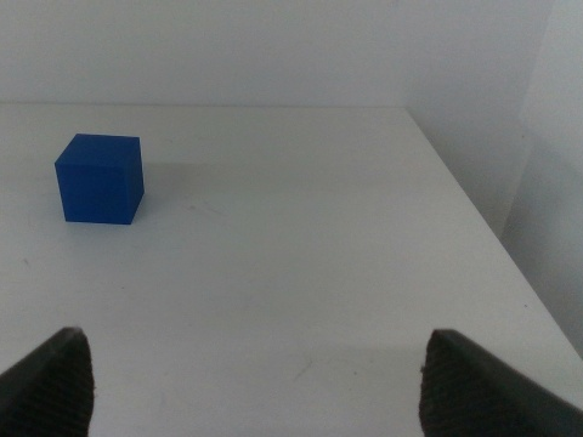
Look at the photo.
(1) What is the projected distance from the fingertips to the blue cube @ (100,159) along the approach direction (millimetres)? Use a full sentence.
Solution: The remaining forward travel before the fingers are even with the blue cube @ (100,159) is 293 mm.
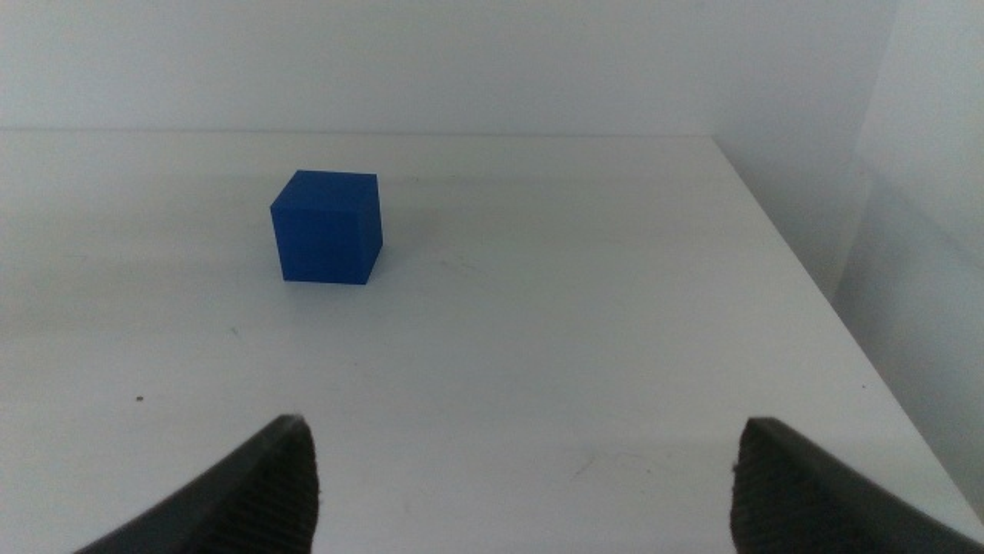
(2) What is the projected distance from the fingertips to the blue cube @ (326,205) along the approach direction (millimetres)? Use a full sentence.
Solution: The remaining forward travel before the fingers are even with the blue cube @ (326,205) is 293 mm.
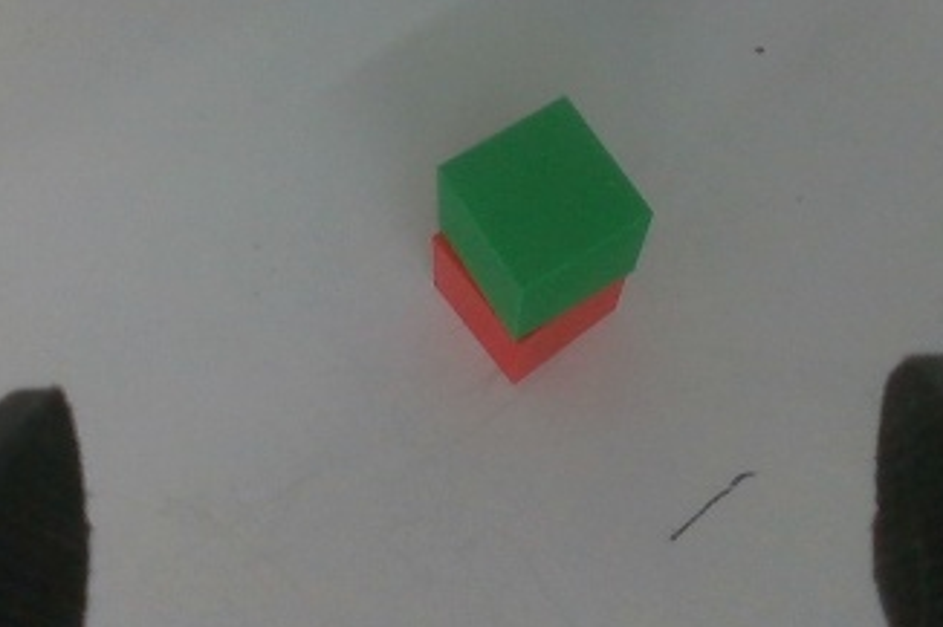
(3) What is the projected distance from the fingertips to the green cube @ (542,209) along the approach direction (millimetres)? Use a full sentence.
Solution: The remaining forward travel before the fingers are even with the green cube @ (542,209) is 263 mm.
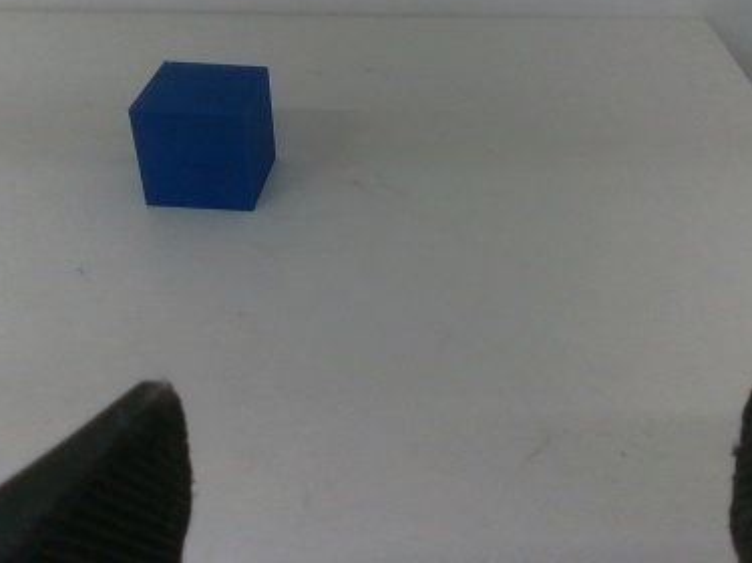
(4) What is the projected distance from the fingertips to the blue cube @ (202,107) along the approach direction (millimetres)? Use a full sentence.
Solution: The remaining forward travel before the fingers are even with the blue cube @ (202,107) is 292 mm.
